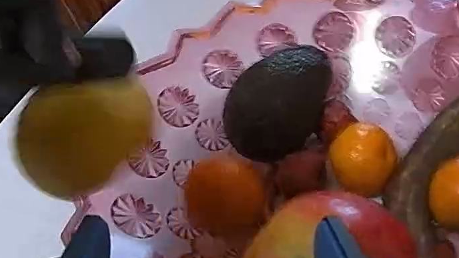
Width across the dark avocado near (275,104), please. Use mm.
55
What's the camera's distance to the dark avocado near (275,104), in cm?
22.8
